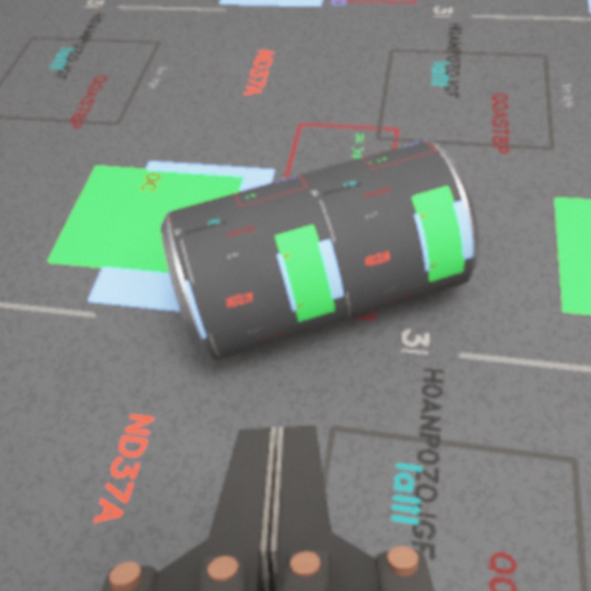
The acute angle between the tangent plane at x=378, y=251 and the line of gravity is 40°.
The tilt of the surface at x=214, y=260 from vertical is 65°.
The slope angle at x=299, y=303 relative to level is 71°.
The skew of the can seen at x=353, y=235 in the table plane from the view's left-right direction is 16°.
